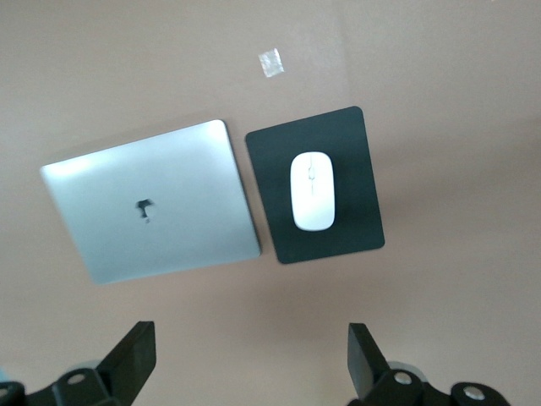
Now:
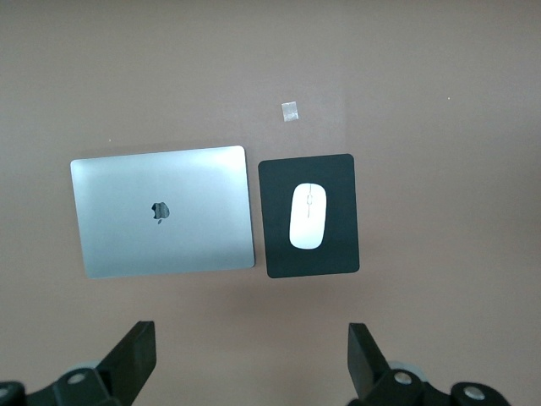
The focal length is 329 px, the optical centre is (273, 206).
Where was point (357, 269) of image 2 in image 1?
[382, 245]
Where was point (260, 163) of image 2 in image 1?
[247, 136]
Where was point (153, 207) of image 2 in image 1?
[137, 206]
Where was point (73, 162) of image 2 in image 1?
[43, 169]
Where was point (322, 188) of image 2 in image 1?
[326, 155]
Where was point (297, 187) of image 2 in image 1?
[294, 159]
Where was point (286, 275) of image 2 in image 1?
[299, 260]
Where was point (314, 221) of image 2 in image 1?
[320, 197]
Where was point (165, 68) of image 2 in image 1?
[110, 36]
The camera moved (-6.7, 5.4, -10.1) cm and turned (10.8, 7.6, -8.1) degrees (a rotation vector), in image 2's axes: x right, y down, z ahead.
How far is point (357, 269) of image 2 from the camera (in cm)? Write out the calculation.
Match in image 1: (382, 245)
Lens distortion: small
Corrected for the turn = (382, 245) rotated by (-10.8, -7.6, 8.1) degrees = (328, 320)
Disparity in y = 320 - 269 = 51 px
Pixels from centre = 320 - 206 = 114 px
Depth = (focal length * move down - pixels from centre * move ahead) / disparity = (329 * 5.4 - 114 * (-10.1)) / 51 = (1776.6 - (-1151.4)) / 51 = 2928 / 51 = 57.4 cm
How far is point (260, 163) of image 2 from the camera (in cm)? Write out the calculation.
Match in image 1: (247, 136)
Lens distortion: small
Corrected for the turn = (247, 136) rotated by (-10.8, -7.6, 8.1) degrees = (209, 192)
Disparity in x = 209 - 260 = -51 px
Pixels from centre = 209 - 273 = -64 px
Depth = (focal length * move right - pixels from centre * move ahead) / disparity = (329 * (-6.7) - (-64) * (-10.1)) / (-51) = (-2204.3 - 646.4) / (-51) = -2850.7 / (-51) = 55.9 cm
